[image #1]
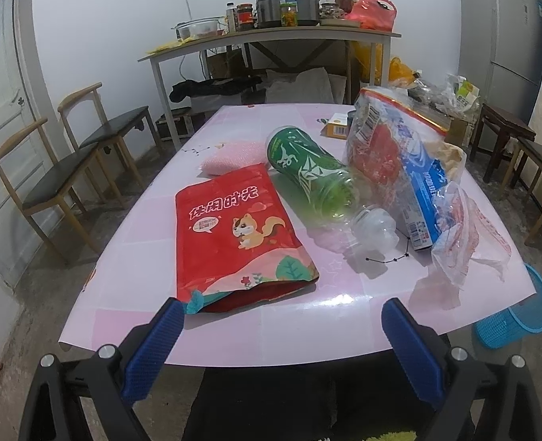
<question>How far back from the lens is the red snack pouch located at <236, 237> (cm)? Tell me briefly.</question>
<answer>25.1 cm, roughly.</answer>
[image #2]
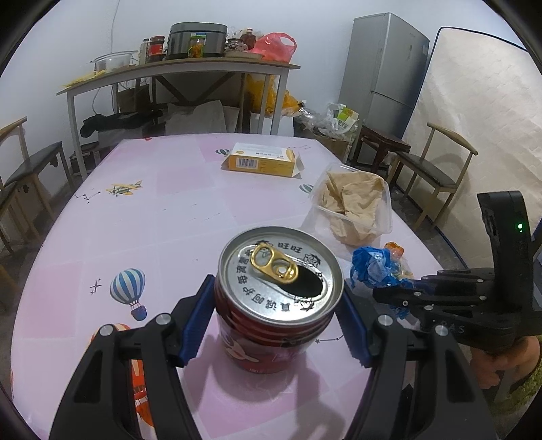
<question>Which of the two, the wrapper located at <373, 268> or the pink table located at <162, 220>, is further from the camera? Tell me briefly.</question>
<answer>The pink table lies farther out.</answer>
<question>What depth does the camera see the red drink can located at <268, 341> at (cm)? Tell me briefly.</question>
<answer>I'd estimate 8.5 cm.</answer>
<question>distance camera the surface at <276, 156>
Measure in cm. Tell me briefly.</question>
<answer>Around 36.5 cm.</answer>
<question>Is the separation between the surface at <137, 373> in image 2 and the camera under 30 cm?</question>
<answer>yes</answer>
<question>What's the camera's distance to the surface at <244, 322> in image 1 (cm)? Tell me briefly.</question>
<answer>20.2 cm or so.</answer>
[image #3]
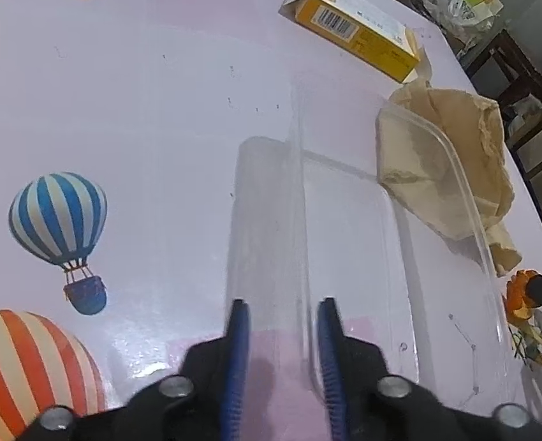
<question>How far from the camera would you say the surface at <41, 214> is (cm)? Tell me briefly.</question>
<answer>Somewhere near 13.8 cm.</answer>
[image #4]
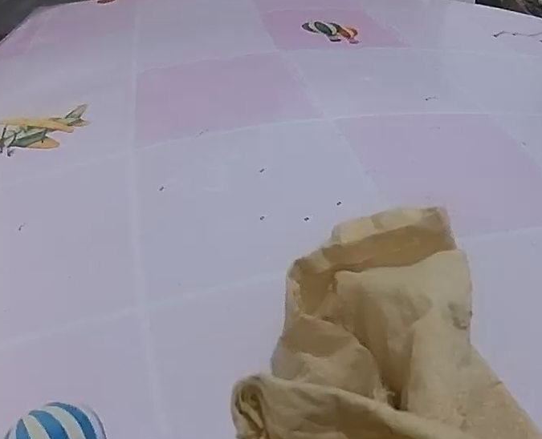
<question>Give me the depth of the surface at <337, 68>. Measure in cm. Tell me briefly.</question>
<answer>I'd say 30.8 cm.</answer>
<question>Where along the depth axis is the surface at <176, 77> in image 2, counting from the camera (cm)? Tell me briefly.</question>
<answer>Its depth is about 131.7 cm.</answer>
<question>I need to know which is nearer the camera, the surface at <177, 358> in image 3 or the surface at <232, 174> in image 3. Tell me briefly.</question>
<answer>The surface at <177, 358> in image 3 is closest.</answer>
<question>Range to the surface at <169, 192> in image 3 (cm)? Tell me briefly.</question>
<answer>17.1 cm.</answer>
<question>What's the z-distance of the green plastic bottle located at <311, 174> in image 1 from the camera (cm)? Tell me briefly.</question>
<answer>The depth is 26.8 cm.</answer>
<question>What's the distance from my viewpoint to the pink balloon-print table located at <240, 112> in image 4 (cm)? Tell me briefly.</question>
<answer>About 26.1 cm from the camera.</answer>
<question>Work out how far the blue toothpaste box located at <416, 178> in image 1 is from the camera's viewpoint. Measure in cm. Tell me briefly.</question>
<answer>Roughly 21.0 cm.</answer>
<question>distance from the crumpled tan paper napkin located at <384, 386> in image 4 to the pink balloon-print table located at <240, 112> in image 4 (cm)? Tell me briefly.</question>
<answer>Somewhere around 19.6 cm.</answer>
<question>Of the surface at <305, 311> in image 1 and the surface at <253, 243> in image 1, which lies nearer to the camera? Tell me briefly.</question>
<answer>The surface at <305, 311> in image 1, by the look of it.</answer>
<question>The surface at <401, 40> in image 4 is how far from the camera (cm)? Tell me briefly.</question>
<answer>I'd say 35.6 cm.</answer>
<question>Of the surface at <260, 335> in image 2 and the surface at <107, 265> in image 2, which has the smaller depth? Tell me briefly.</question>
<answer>Closer: the surface at <260, 335> in image 2</answer>
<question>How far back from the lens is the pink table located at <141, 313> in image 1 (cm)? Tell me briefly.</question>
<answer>Roughly 21.4 cm from the viewpoint.</answer>
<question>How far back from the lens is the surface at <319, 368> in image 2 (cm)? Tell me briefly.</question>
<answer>Roughly 13.4 cm.</answer>
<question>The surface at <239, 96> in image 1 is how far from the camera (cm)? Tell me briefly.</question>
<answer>It's about 119.6 cm away.</answer>
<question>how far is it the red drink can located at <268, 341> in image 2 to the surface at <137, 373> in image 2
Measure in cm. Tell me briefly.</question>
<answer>Best guess: 11.6 cm.</answer>
